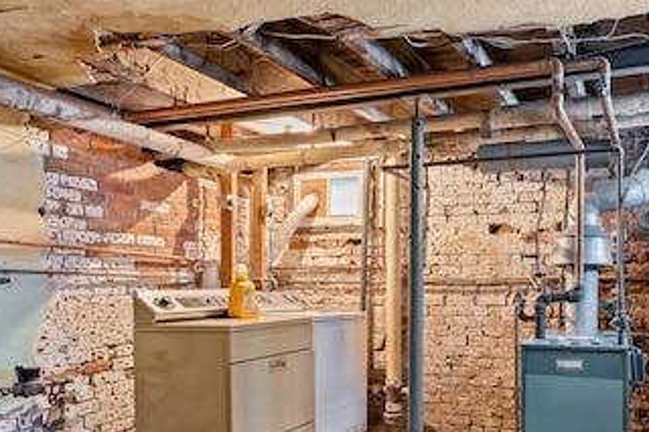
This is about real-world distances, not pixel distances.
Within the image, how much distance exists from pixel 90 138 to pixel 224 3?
202 cm

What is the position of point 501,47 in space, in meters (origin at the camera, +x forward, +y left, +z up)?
(2.85, -0.90, 0.84)

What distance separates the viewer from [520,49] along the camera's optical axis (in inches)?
114

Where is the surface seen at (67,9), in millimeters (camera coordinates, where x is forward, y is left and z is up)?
(2547, 936, 774)

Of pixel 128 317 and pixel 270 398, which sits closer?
pixel 270 398

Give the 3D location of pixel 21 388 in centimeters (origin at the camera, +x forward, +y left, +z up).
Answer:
(332, 153, -92)

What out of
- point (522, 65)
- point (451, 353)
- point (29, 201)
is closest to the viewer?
point (522, 65)

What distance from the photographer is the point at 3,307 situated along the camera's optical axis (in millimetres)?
3464

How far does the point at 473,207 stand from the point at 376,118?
3.93ft

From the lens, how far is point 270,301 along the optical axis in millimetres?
4177

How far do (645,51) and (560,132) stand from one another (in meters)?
0.77

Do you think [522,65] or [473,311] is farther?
[473,311]

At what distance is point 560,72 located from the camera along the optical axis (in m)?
2.44

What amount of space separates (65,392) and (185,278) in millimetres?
1172

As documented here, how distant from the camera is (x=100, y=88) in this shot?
386 centimetres

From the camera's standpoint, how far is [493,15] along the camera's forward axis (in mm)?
2219

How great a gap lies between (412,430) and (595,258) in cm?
143

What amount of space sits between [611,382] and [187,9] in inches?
99.3

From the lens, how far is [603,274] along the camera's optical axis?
3.88 metres

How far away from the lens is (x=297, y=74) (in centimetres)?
312

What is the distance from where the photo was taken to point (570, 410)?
2723mm

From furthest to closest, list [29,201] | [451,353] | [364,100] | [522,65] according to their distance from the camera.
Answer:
[451,353]
[29,201]
[364,100]
[522,65]

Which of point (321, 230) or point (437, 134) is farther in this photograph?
point (321, 230)
